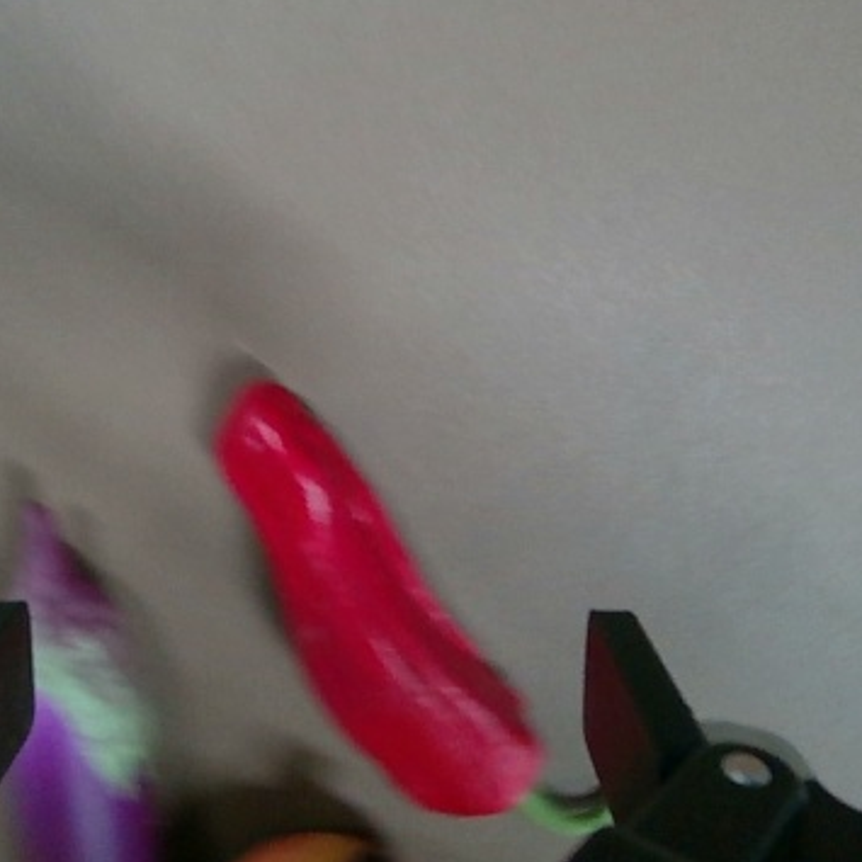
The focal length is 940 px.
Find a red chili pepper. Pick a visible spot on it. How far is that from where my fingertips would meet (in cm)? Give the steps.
Where the fingertips would meet: pixel (310, 665), depth ≈ 16.4 cm
Red chili pepper: pixel (397, 673), depth ≈ 23.8 cm
Ahead = object depth - fingertip depth = 23.8 - 16.4 = 7.4 cm
Right of the fingertips ≈ 1.7 cm
Down from the fingertips ≈ 3.0 cm
Distance = √(ahead² + right² + down²) = √(7.4² + 1.7² + 3.0²) = 8.2 cm
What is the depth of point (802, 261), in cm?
26.6
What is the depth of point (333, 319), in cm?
25.9
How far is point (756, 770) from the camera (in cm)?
10.3
